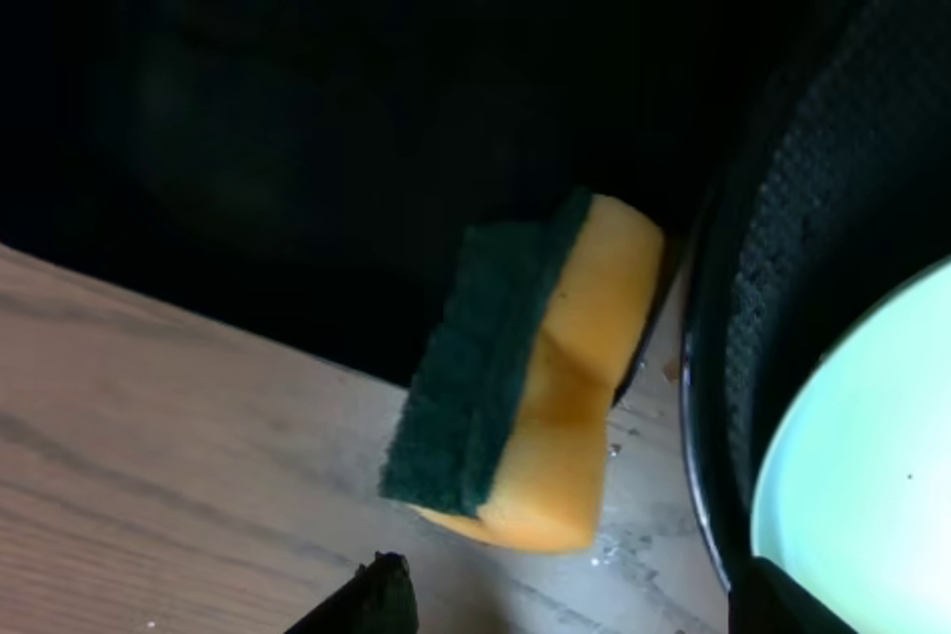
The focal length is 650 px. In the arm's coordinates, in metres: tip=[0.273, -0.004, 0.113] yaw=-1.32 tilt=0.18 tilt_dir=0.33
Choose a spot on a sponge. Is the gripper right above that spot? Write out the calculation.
Sponge: at (498, 450)
Where the gripper would land: (572, 444)
Error right in the picture ≈ -0.016 m
Error up in the picture ≈ 0.000 m
Picture right, in the arm's axes = (cos(yaw), sin(yaw)) = (cos(-1.32), sin(-1.32)) = (0.248, -0.969)
Picture up, in the arm's axes = (-sin(yaw), cos(yaw)) = (0.969, 0.248)
Move = error right × picture right + error up × picture up = -0.016 × (0.248, -0.969) + 0.000 × (0.969, 0.248) = (-0.004, 0.016) m
New position = tip + move = (0.273, -0.004) + (-0.004, 0.016) = (0.269, 0.012) m
Distance to move = √((-0.004)² + 0.016²) = 0.016 m
Lined up (within 0.02 m)? 0.016 < 0.02, so yes
